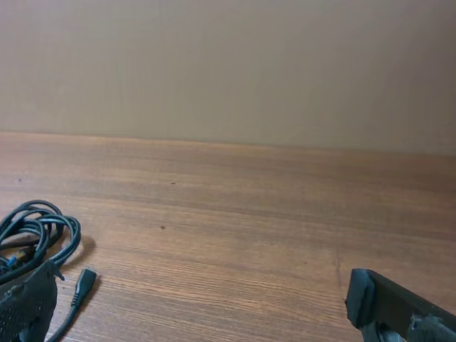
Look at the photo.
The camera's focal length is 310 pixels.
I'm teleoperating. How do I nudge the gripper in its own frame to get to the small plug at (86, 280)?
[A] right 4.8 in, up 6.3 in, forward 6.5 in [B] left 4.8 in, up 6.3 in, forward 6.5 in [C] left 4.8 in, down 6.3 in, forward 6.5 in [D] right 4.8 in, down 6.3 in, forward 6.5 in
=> C
